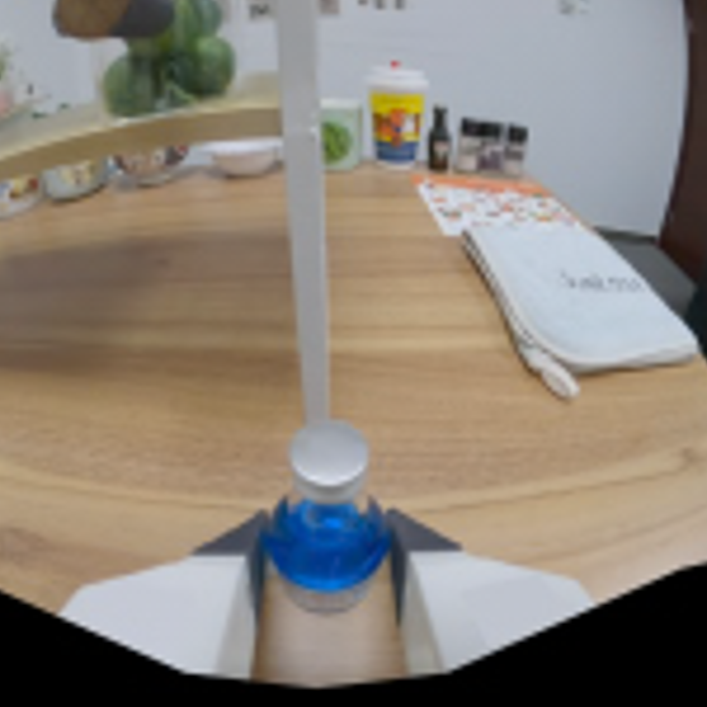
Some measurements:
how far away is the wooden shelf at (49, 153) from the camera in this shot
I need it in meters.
0.106
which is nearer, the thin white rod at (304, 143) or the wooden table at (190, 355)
thin white rod
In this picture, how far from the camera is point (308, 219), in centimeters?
13.3
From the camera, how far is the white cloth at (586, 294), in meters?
0.291
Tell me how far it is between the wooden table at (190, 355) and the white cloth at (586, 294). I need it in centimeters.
30.1
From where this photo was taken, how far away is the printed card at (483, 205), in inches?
18.2
